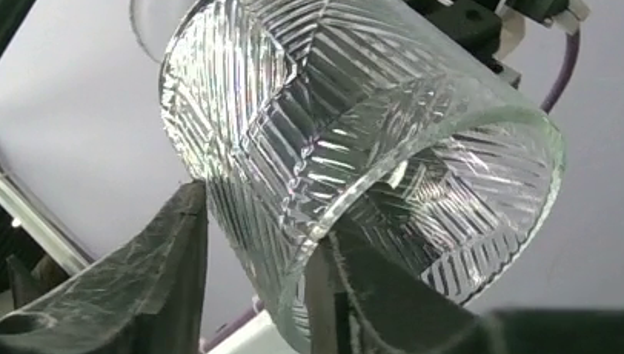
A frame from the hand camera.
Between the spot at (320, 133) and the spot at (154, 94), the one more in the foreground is the spot at (320, 133).
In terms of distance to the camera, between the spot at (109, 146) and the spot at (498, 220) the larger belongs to the spot at (109, 146).
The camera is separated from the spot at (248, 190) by 14.4 cm.
